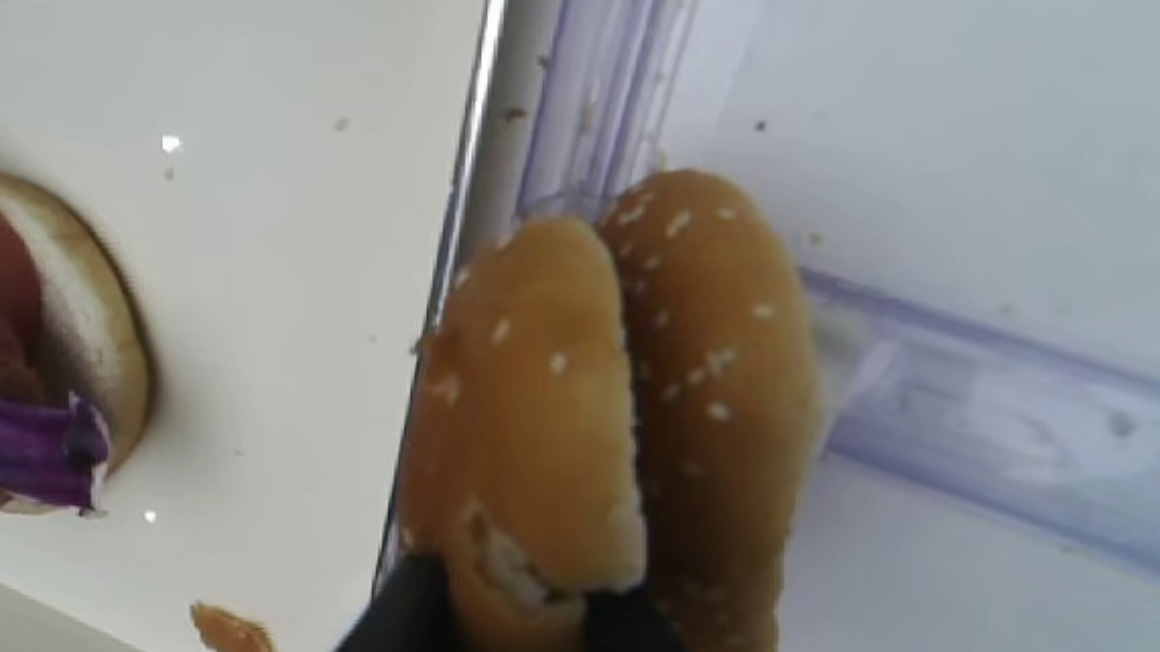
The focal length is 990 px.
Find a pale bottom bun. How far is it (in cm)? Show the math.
Position in the image: (92, 352)
Edges: (21, 179), (131, 450)
Apparent size = sqrt((131 - 21)^2 + (450 - 179)^2) = 292 px
Physical size: about 7.0 cm
Depth = focal length * physical size / apparent size = 990 * 7.0 / 292 = 23.7 cm
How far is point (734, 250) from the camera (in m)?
0.129
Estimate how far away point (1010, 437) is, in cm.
18.3
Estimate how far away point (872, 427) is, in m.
0.192
